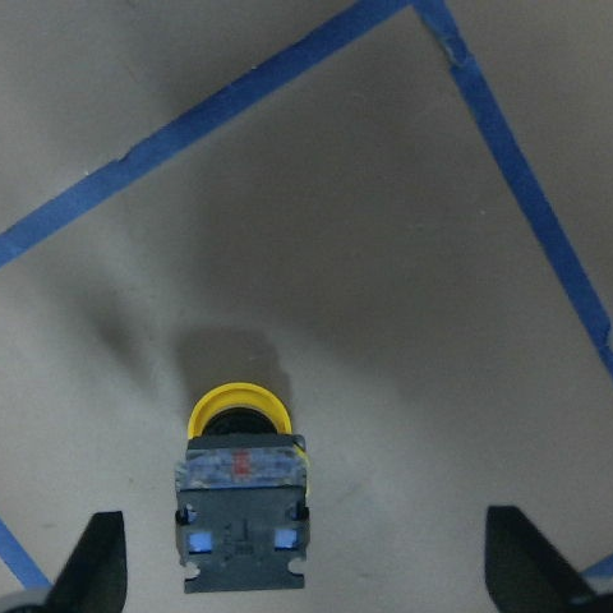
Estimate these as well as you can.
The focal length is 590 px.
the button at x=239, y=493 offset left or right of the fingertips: 17 mm left
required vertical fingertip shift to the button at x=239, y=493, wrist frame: 9 mm up
